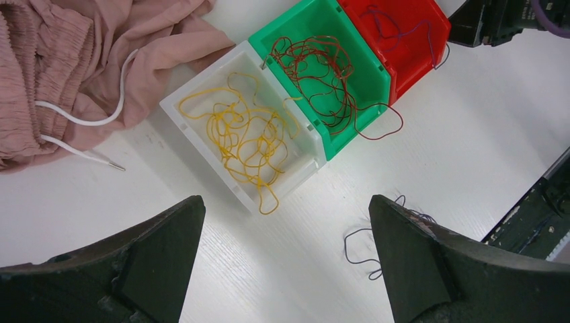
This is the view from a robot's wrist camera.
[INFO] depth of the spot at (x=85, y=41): 320 millimetres
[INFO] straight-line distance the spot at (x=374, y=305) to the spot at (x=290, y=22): 425 millimetres
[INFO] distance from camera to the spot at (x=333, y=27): 367 millimetres
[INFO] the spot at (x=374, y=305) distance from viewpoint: 449 millimetres
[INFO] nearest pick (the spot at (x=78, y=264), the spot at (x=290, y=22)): the spot at (x=78, y=264)
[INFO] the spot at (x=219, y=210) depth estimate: 395 millimetres
